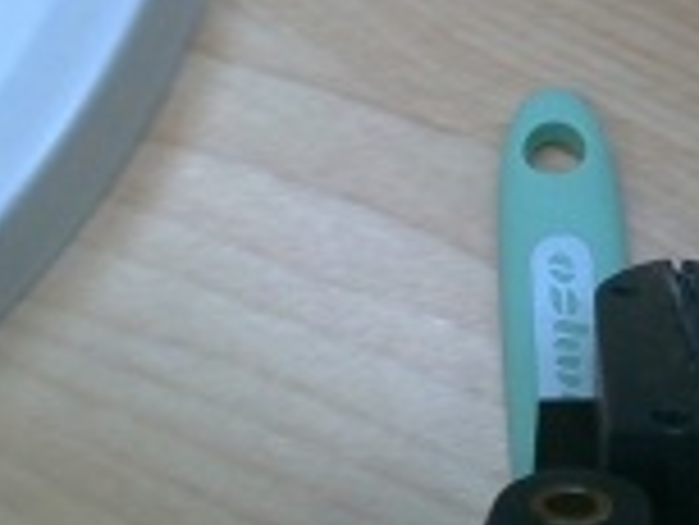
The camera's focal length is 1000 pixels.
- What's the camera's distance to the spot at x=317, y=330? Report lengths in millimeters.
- 126 millimeters.
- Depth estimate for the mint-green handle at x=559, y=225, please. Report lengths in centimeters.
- 11.3 centimeters.
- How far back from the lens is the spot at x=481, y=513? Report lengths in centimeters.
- 11.4 centimeters.
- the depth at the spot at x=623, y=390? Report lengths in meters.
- 0.078 meters.
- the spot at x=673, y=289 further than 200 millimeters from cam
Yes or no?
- No.
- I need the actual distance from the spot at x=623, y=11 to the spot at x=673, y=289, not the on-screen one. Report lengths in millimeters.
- 55 millimeters.
